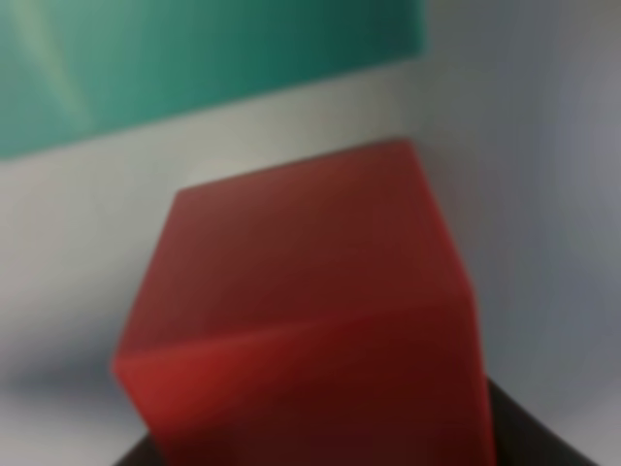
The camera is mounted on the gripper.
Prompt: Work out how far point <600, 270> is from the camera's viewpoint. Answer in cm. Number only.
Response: 11.8

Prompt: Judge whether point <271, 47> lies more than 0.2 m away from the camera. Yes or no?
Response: no

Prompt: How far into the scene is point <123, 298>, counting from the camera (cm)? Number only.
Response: 11.3

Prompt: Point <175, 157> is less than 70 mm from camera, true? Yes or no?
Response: no

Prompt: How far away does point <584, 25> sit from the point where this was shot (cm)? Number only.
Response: 9.3

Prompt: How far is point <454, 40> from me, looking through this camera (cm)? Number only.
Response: 9.3

